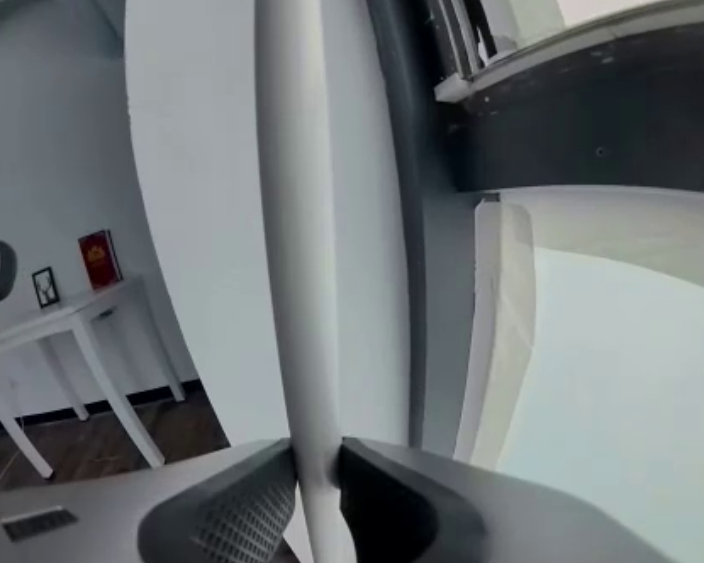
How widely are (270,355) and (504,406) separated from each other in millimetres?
314

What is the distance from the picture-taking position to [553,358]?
231 millimetres

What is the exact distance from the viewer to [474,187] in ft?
0.792

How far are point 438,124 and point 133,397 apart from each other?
181.8 centimetres

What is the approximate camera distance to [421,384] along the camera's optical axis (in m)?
0.299

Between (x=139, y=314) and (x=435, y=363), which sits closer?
(x=435, y=363)

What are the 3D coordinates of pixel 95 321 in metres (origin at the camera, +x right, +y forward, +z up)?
(-1.365, 0.980, -0.168)

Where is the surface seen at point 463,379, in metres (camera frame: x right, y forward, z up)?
(0.150, 0.313, -0.124)

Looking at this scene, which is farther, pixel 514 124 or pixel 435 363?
pixel 435 363

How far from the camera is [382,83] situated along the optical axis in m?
0.242

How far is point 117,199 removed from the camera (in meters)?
0.956

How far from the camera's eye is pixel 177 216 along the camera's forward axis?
0.197m

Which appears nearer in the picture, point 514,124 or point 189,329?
point 514,124

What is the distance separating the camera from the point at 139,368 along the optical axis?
1102mm

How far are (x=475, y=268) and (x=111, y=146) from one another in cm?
158.1

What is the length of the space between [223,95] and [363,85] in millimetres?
136

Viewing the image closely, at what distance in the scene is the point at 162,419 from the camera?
3.340 feet
